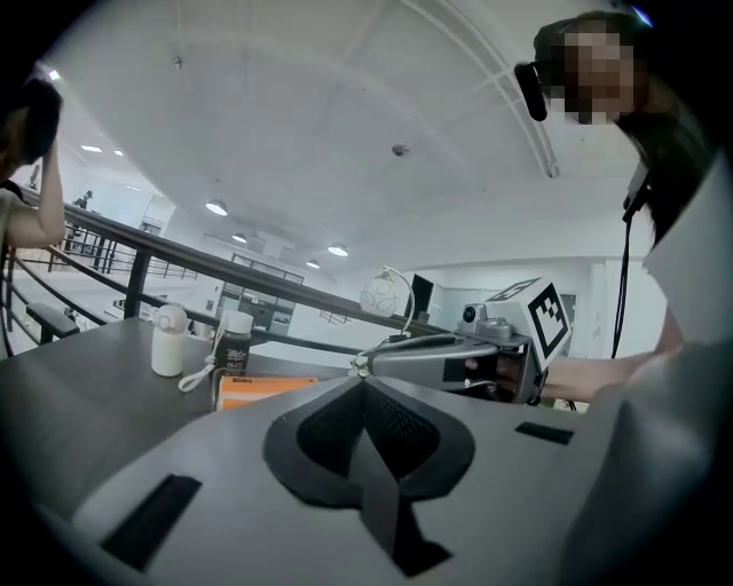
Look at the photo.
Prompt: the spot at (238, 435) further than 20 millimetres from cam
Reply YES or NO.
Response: YES.

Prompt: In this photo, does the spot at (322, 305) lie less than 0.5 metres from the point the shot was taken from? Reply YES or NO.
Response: NO.

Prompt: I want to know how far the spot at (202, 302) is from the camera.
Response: 479.3 centimetres.

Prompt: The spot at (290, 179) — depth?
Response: 314.0 centimetres.

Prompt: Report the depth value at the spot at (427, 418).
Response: 6.0 centimetres.

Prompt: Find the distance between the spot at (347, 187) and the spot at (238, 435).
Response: 391.4 centimetres.

